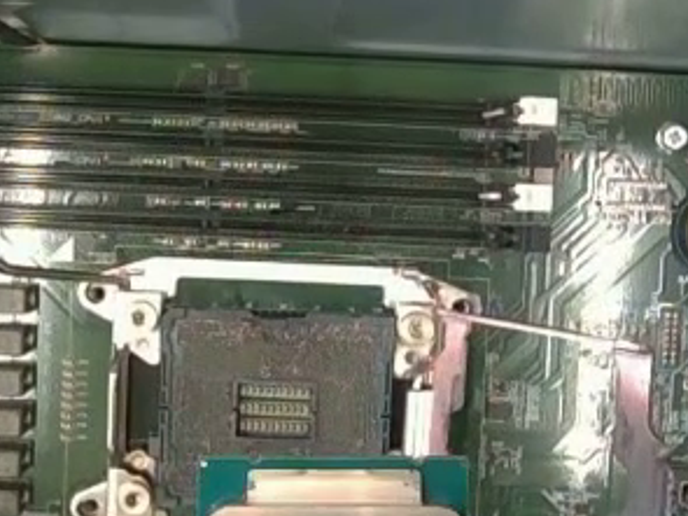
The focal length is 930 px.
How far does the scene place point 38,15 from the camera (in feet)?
0.693

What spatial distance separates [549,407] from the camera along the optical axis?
24.7cm

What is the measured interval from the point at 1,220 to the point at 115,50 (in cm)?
5.3

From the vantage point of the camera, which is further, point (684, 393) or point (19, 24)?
point (684, 393)

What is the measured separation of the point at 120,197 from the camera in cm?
23.3

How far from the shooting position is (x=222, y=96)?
0.768 feet

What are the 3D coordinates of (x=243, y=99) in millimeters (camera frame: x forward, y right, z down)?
(234, -26, -41)

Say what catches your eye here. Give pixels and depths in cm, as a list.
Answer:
- bare socket (274, 398): 23.8 cm

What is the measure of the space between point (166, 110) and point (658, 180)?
12.9cm

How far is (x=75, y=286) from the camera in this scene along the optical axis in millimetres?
234

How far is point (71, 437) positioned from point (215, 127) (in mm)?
89

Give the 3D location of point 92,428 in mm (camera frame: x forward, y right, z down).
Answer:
(236, -66, 44)

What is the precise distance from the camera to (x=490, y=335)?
0.801ft

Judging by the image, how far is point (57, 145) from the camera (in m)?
0.231

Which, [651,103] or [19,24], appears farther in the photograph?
[651,103]

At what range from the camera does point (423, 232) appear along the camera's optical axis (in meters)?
0.238

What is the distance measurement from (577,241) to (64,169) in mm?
134
